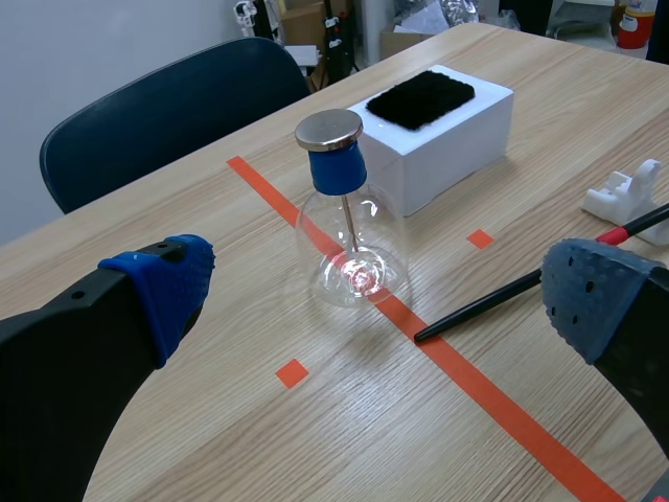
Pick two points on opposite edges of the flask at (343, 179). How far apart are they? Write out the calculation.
Physical span ≈ 15.9 cm
Endpoints: (335, 110), (359, 305)
Span in the image = √((359 − 335)² + (305 − 110)²) = 196 px
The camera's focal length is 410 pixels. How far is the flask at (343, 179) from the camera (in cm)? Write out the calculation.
Distance from the camera = focal length × physical span / span in the image = 410 × 15.9 / 196 = 33.3 cm
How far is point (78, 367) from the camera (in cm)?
7.3
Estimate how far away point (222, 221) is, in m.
0.473
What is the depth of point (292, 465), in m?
0.281
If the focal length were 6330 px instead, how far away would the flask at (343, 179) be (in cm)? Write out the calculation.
Distance from the camera = focal length × physical span / span in the image = 6330 × 15.9 / 196 = 513.5 cm
